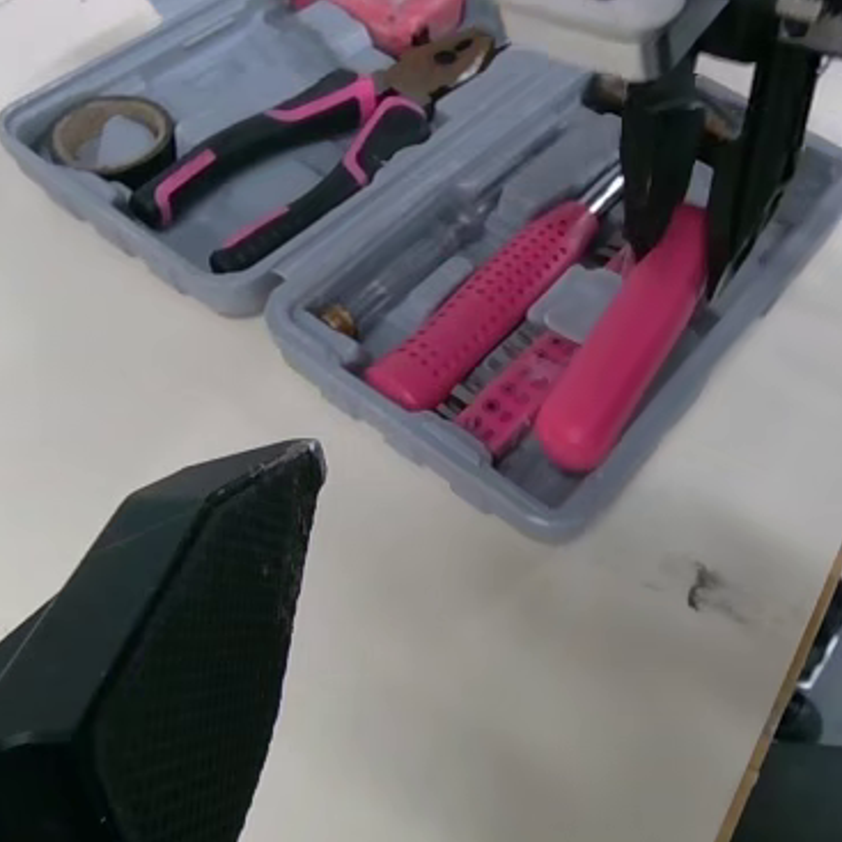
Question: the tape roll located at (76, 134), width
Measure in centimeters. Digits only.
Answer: 4.2

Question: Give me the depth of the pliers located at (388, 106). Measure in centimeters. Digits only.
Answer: 32.6

